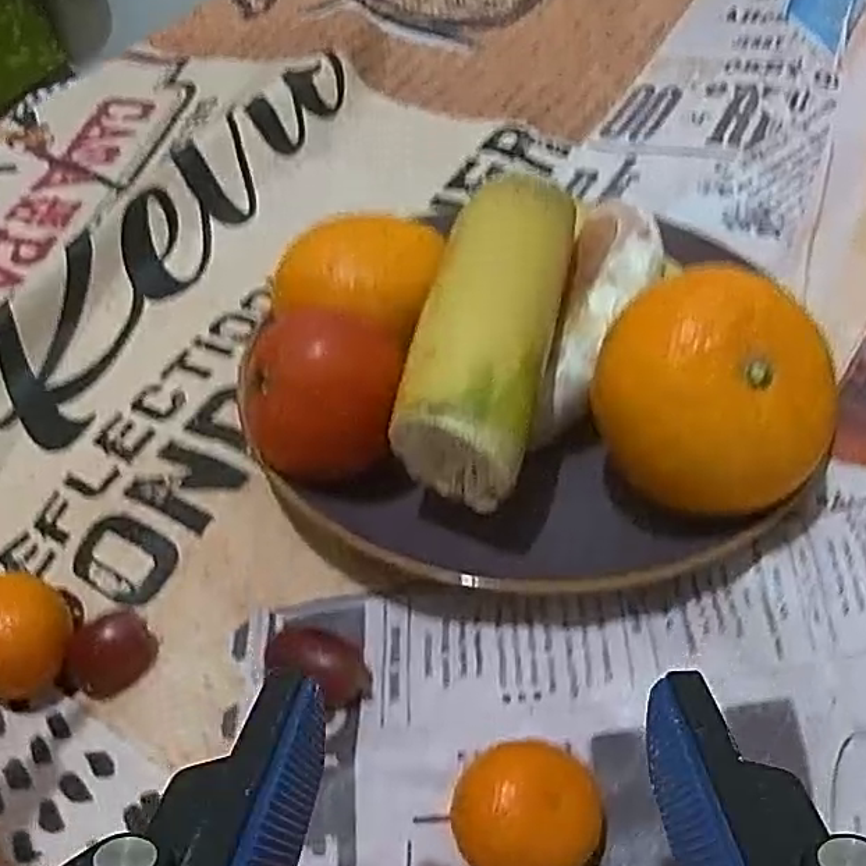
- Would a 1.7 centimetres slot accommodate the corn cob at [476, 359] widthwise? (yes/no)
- no
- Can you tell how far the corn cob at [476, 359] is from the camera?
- 21.8 centimetres from the camera.
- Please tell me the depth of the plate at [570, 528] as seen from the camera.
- About 24.2 centimetres.
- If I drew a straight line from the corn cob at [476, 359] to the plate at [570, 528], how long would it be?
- Estimated: 5.7 centimetres.
